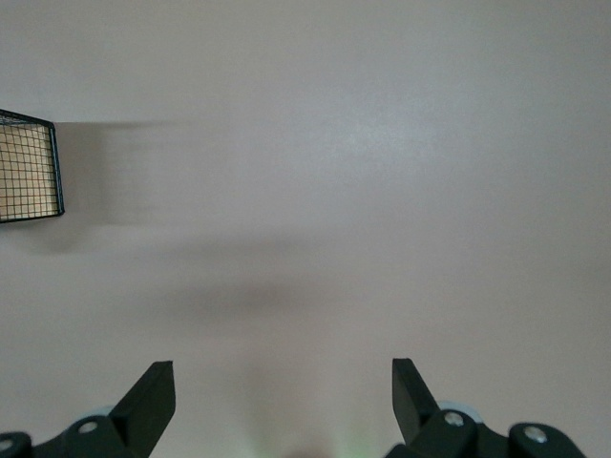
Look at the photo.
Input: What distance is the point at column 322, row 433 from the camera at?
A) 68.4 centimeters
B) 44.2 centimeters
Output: A) 68.4 centimeters
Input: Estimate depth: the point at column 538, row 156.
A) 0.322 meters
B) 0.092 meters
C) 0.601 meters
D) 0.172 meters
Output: C) 0.601 meters
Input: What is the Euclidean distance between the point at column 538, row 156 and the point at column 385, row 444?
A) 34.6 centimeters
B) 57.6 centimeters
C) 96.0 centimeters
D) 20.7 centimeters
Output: B) 57.6 centimeters
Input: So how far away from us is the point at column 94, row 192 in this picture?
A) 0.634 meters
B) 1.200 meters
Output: A) 0.634 meters
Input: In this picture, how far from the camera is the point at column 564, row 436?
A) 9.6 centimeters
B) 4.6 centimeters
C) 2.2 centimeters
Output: A) 9.6 centimeters
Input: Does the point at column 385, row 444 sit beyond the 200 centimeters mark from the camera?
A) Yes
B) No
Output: B) No
